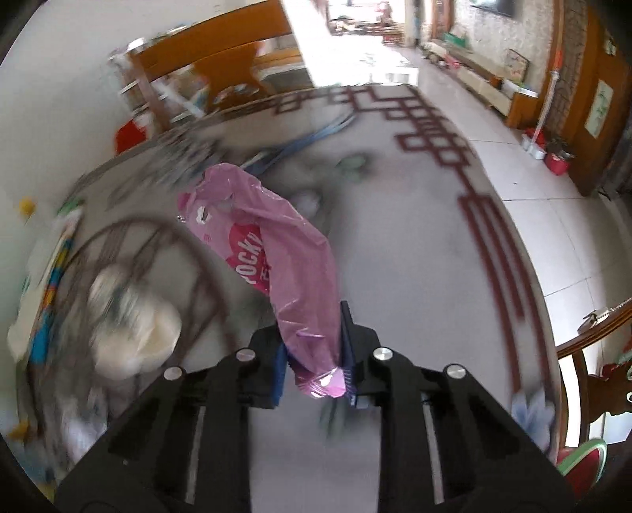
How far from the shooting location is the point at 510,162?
119.8 cm

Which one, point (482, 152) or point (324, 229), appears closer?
point (324, 229)

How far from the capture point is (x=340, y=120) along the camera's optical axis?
28.6 cm

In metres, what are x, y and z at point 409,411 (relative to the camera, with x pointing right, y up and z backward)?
(0.026, -0.045, -0.051)

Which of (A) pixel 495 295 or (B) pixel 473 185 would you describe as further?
(B) pixel 473 185

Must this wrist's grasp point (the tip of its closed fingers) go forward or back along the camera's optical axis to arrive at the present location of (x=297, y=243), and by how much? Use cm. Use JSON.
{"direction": "back", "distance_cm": 2.2}

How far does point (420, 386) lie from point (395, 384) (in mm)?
11

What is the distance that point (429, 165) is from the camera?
221 mm

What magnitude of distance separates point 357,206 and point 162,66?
485mm

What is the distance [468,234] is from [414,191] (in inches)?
2.48

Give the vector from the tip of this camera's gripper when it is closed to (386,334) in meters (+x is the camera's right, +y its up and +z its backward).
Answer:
(0.046, -0.020, -0.017)

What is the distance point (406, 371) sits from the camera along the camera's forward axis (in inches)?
2.67

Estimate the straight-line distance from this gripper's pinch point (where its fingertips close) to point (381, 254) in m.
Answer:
0.076

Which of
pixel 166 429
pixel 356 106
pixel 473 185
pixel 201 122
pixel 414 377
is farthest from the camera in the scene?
pixel 201 122

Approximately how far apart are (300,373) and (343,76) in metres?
0.450

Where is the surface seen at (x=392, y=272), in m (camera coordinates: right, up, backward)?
(0.057, -0.018, -0.168)

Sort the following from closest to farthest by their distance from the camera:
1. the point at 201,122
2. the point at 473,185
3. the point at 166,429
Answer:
1. the point at 166,429
2. the point at 473,185
3. the point at 201,122

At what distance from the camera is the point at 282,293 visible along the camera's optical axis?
0.324 feet

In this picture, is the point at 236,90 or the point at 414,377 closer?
the point at 414,377

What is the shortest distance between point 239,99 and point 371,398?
1.656ft

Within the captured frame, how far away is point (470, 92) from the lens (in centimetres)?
177.4

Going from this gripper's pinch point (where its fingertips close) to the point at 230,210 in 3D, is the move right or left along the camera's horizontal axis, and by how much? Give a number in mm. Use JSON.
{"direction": "left", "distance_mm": 40}

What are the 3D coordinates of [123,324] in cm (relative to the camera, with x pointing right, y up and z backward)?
(-14.5, -5.8, -13.6)

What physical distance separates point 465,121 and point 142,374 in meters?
2.234

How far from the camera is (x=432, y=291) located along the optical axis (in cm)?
15.6

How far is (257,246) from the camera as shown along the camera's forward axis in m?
0.107

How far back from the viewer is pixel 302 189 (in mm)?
226
